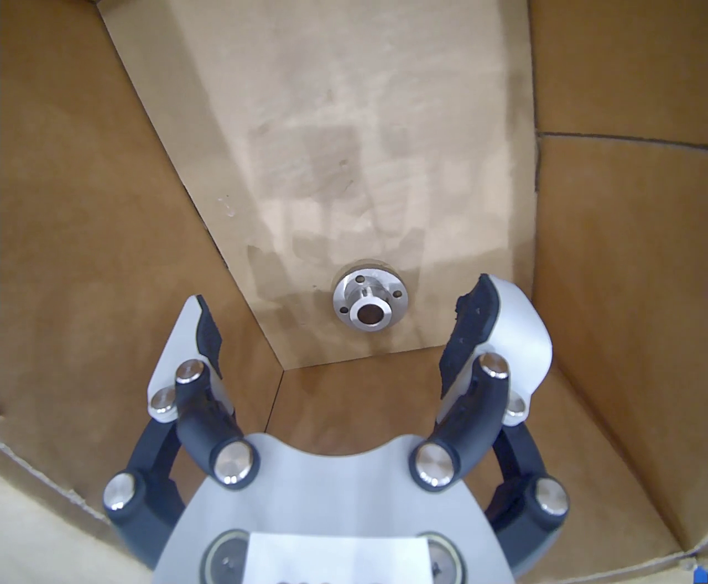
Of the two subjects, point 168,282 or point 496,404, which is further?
point 168,282

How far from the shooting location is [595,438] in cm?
13.2

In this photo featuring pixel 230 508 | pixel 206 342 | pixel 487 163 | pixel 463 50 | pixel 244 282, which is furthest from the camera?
pixel 244 282

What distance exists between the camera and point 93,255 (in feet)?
0.36

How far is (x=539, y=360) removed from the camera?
7.6 centimetres

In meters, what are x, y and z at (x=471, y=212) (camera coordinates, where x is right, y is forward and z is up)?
(0.084, 0.168, 0.045)

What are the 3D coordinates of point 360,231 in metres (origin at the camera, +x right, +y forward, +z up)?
(0.012, 0.180, 0.034)

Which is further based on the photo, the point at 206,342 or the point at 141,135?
the point at 141,135

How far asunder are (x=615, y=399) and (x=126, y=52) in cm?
33.0

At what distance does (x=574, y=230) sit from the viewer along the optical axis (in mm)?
134

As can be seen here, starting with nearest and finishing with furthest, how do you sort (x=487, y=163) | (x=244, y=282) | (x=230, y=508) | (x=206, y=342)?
(x=230, y=508), (x=206, y=342), (x=487, y=163), (x=244, y=282)

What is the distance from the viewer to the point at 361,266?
0.19 meters

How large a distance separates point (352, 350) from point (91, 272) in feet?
0.60

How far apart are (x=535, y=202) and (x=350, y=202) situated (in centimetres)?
12.0

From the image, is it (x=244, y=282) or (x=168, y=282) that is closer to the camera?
(x=168, y=282)

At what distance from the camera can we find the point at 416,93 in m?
0.14

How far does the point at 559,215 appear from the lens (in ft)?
0.47

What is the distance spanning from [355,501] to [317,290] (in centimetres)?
16.1

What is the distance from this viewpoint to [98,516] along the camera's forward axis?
8.9 centimetres

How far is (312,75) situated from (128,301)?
0.15 m

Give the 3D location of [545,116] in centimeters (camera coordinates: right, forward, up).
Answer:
(11.1, 13.3, 9.0)

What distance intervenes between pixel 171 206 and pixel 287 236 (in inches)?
2.88

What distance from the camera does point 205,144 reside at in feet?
0.53
